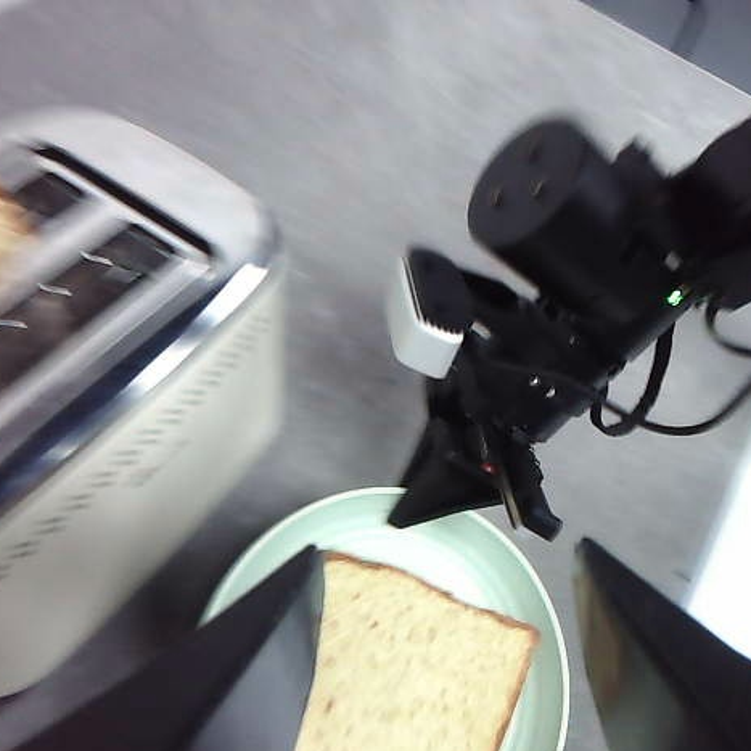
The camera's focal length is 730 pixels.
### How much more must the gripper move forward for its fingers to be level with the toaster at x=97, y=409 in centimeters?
16.7

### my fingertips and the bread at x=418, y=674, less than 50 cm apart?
Yes

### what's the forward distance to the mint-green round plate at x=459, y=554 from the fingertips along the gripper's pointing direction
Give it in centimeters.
26.4

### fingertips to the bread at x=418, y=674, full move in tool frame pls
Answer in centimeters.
left by 1.6; down by 16.8; forward by 16.1

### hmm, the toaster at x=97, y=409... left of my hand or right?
left

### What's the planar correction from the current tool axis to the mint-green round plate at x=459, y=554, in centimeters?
right by 0.4; down by 17.2

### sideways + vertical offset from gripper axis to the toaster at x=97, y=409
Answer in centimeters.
left by 14.3; down by 4.0

